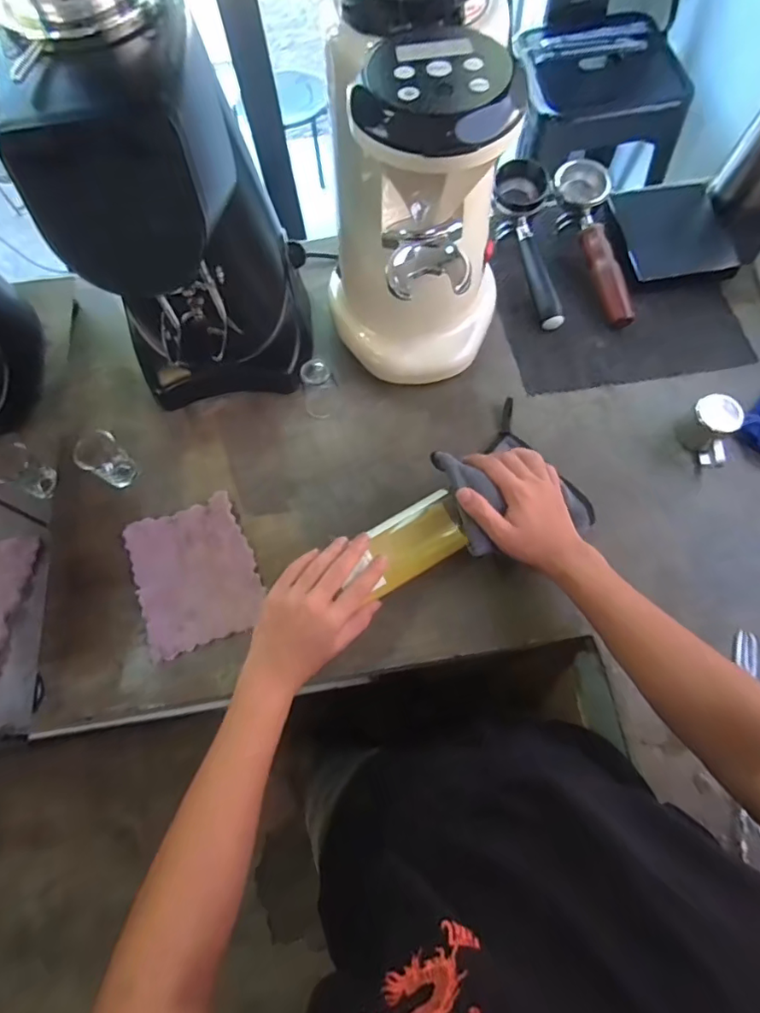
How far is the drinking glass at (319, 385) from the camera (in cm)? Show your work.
Edge pixels: (314, 358), (325, 419)
Actual size ≈ 7.4 cm
Apparent size = √((325 - 314)² + (419 - 358)²) = 62 px
Focal length ≈ 520 px
Depth = focal length · actual size / apparent size = 520 · 7.4 / 62 = 62.1 cm
